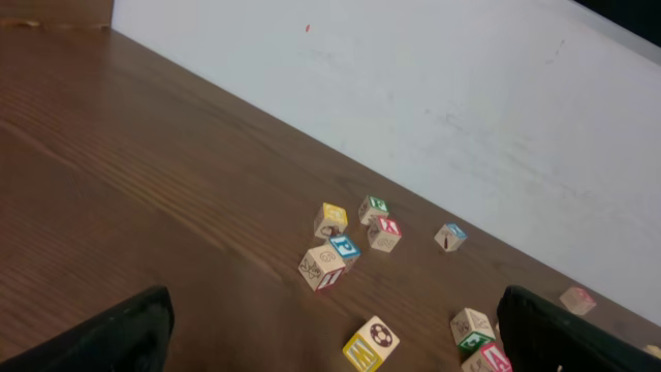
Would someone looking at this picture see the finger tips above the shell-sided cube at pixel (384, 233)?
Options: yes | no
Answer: no
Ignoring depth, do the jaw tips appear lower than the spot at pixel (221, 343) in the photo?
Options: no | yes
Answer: no
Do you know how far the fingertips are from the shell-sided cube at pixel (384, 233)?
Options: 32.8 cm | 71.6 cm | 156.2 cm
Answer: 32.8 cm
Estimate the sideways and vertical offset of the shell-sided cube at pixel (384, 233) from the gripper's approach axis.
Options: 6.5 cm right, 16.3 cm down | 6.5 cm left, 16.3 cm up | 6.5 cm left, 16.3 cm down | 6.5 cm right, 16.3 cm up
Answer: 6.5 cm right, 16.3 cm down
